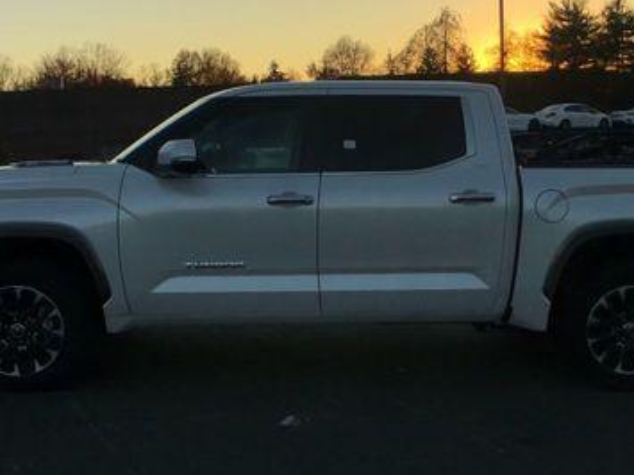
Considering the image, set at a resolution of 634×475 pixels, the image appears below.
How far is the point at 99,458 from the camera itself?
197 inches

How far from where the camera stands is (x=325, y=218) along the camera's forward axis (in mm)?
5873

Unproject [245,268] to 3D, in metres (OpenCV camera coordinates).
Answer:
(-0.43, 0.19, 5.92)

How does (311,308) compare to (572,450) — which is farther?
(311,308)

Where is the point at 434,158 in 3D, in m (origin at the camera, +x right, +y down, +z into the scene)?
(0.73, -0.49, 6.01)

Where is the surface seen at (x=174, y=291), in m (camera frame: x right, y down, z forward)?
(-0.87, 0.33, 5.92)

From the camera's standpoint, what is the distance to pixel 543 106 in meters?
52.8

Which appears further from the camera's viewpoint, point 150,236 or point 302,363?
point 302,363

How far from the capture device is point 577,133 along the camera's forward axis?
747 centimetres

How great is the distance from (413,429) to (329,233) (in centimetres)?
129

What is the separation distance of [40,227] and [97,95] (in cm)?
4835

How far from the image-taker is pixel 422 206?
231 inches

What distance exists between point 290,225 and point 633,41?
6130cm

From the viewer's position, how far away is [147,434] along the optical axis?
5379 millimetres

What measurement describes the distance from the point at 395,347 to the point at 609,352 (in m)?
1.85

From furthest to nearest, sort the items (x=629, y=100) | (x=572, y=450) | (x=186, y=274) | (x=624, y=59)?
1. (x=624, y=59)
2. (x=629, y=100)
3. (x=186, y=274)
4. (x=572, y=450)

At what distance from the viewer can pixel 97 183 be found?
19.5 ft

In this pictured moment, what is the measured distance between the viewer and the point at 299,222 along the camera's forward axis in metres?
5.88

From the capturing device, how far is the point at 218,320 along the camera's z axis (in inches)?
235

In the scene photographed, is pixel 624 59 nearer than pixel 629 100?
No

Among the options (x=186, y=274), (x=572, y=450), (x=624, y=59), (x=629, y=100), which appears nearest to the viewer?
(x=572, y=450)

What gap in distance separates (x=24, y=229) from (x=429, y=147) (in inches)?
99.0

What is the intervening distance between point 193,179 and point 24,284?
4.05 feet
